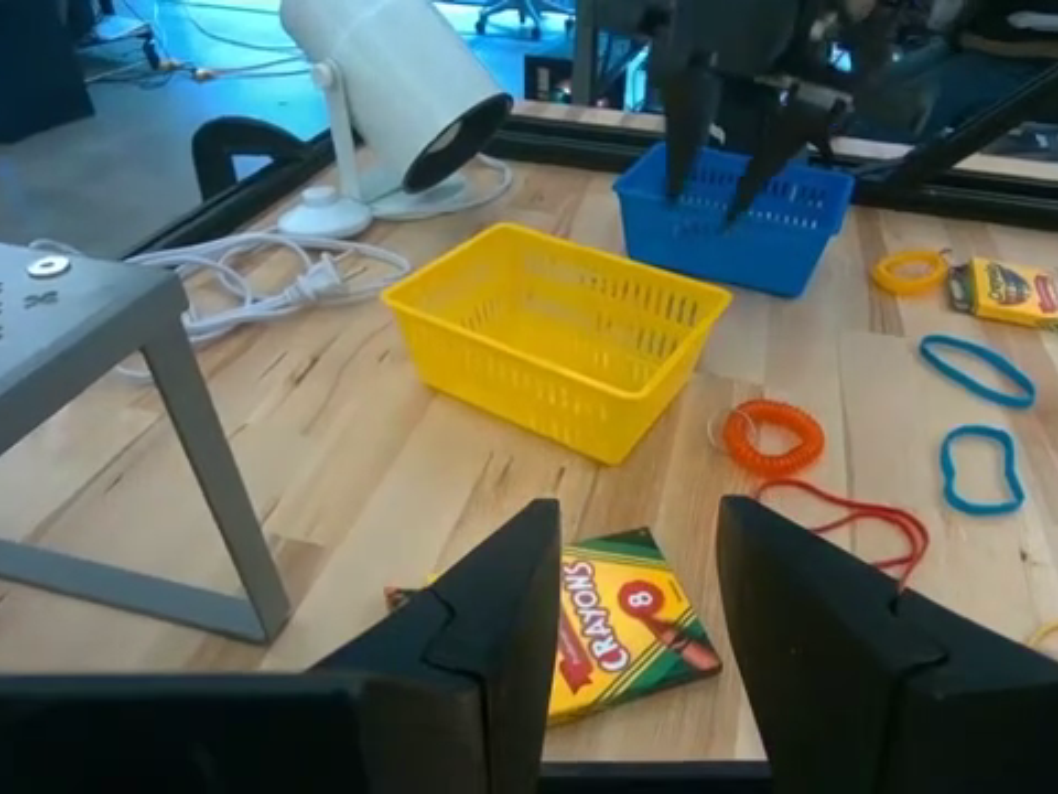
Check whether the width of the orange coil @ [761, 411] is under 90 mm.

Yes

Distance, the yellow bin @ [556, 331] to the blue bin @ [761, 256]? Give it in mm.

From the yellow bin @ [556, 331] to the blue bin @ [761, 256] it is 153 mm.

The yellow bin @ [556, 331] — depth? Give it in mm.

The distance between the camera and the yellow bin @ [556, 331] comes out to 441 mm.

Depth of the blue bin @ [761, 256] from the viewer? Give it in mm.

The distance between the lens and the blue bin @ [761, 256] is 481 mm.

